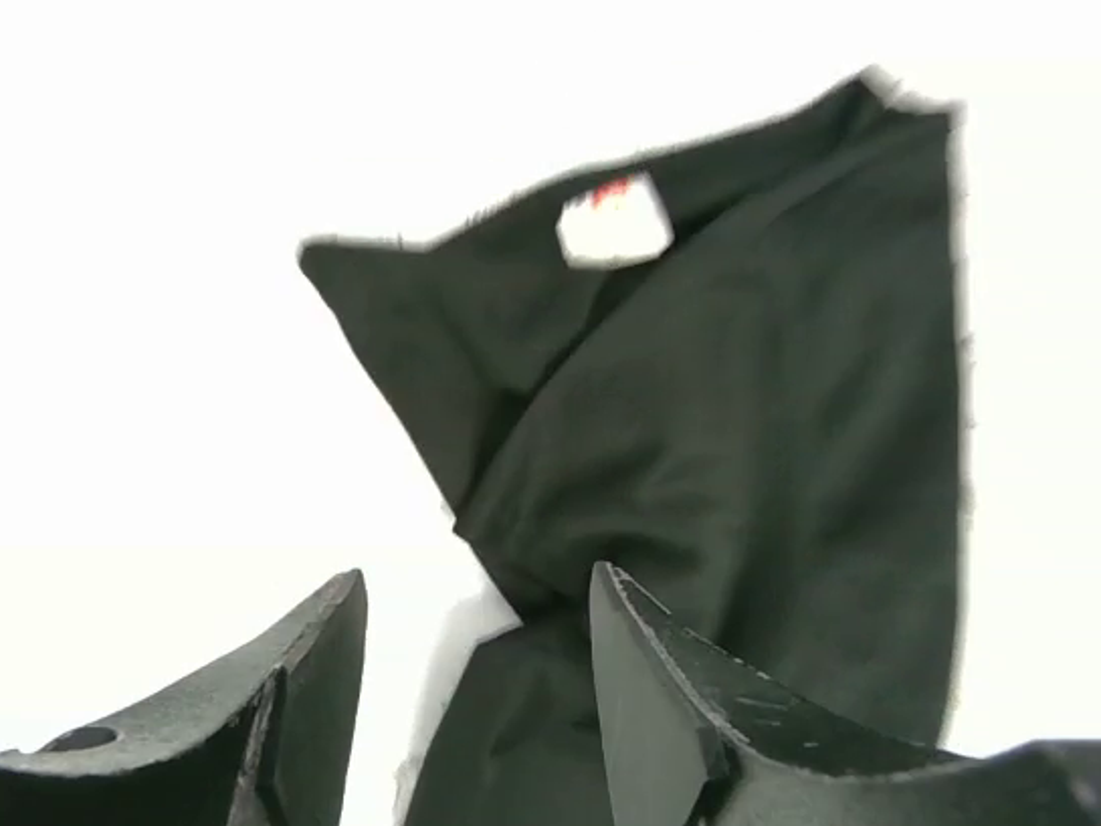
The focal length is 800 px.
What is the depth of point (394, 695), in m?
0.284
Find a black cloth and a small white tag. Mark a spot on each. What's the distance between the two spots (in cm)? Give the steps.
Black cloth: pixel (722, 419), depth ≈ 26.9 cm
Small white tag: pixel (619, 223), depth ≈ 27.5 cm
Difference in the image plane ≈ 7.7 cm
Depth difference = 27.5 - 26.9 = 0.6 cm
Straight-line distance = sqrt(difference in the image plane^2 + depth difference^2) = sqrt(7.7^2 + 0.6^2) = 7.7 cm
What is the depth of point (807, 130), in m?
0.276
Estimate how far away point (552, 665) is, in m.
0.268
